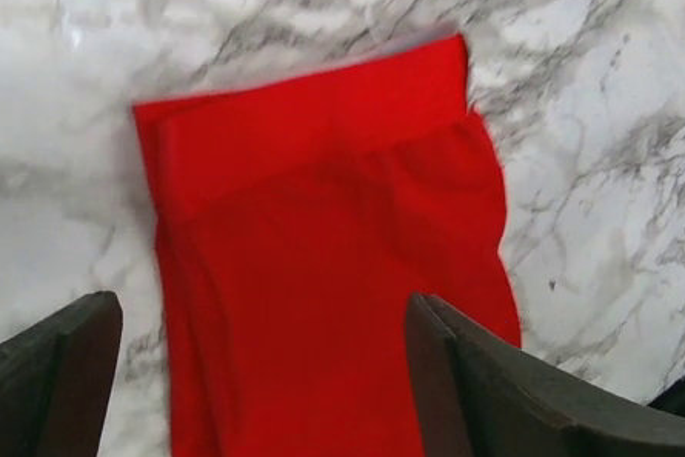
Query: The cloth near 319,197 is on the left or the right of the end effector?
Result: Right
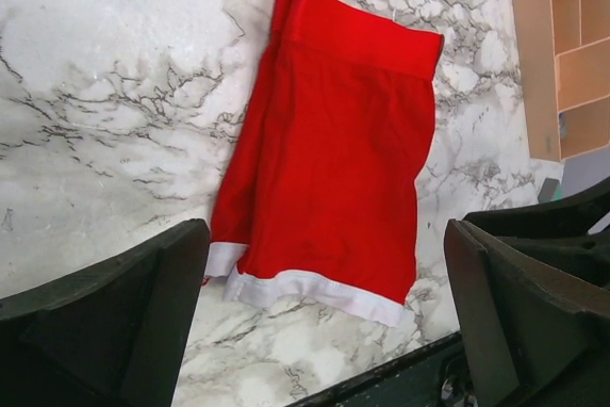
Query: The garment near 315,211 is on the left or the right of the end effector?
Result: Left
